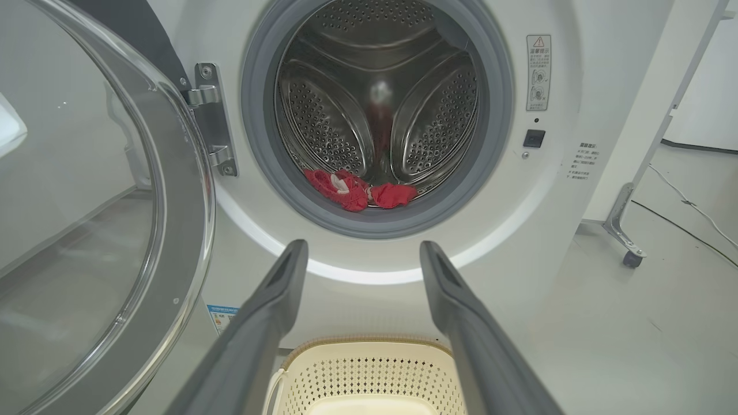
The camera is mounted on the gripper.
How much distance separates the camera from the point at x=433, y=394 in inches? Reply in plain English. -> Maybe 18.4 in.
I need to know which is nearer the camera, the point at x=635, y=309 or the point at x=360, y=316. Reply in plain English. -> the point at x=360, y=316
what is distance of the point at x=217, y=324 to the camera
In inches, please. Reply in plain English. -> 20.9 in or so.
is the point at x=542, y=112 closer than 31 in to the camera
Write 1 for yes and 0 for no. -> 1
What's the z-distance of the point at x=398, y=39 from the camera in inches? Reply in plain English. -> 20.6 in from the camera.
